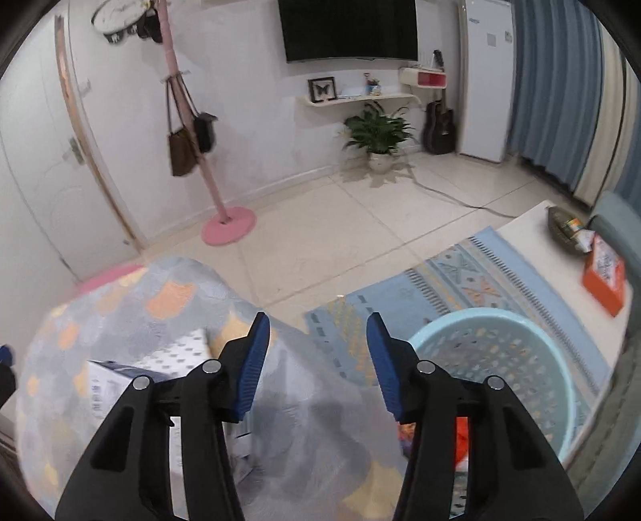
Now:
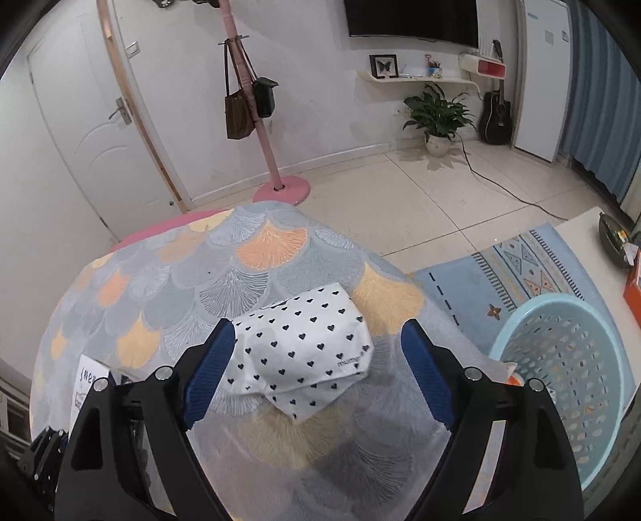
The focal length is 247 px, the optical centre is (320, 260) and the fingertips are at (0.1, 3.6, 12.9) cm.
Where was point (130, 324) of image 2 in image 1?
[82, 364]
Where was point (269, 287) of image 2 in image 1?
[166, 334]
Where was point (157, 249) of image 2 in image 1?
[96, 302]
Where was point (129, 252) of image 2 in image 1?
[78, 304]
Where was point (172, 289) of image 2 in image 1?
[107, 336]
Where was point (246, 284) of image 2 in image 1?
[153, 331]
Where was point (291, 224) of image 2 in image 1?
[184, 279]
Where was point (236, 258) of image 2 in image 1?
[146, 310]
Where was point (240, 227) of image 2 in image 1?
[151, 283]
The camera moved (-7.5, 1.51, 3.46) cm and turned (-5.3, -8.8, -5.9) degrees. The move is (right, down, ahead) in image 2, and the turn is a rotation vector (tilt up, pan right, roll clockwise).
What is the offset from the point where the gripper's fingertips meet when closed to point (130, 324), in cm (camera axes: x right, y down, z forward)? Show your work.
In image 1: (82, 364)
Lens distortion: too large to triangulate
Depth ≈ 16.9 cm
Right of the camera ≈ -17.2 cm
Down from the camera ≈ 5.7 cm
From the fingertips = (right, down, depth) − fingertips = (-17.2, 5.7, 16.9) − (0.1, 3.6, 12.9) = (-17.3, 2.1, 4.0) cm
Between the fingers? no
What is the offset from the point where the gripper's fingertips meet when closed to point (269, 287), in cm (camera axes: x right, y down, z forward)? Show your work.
In image 1: (166, 334)
Lens distortion: too large to triangulate
Depth ≈ 16.7 cm
Right of the camera ≈ -3.6 cm
Down from the camera ≈ 1.8 cm
From the fingertips = (right, down, depth) − fingertips = (-3.6, 1.8, 16.7) − (0.1, 3.6, 12.9) = (-3.7, -1.8, 3.8) cm
Between the fingers? no
